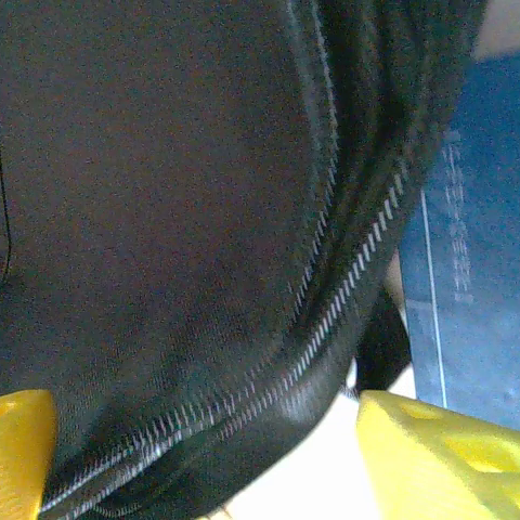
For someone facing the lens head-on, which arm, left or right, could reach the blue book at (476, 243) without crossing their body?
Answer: Left.
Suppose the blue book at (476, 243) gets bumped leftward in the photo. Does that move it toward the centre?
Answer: Yes.
